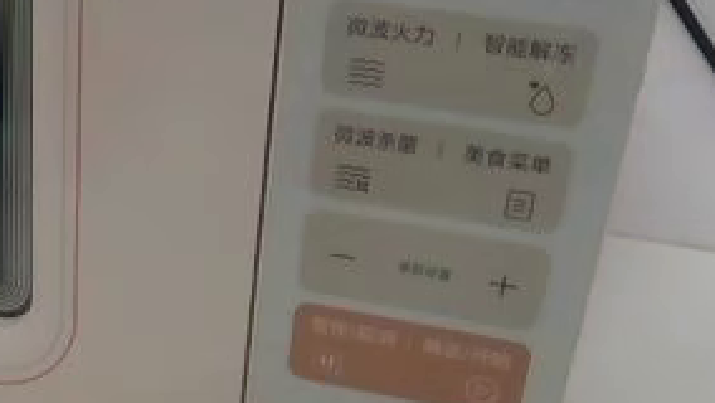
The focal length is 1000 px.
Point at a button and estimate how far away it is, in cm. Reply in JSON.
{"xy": [373, 260], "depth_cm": 24.5}
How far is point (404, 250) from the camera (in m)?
0.242
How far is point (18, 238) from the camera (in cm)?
27.6
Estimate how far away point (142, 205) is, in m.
0.257
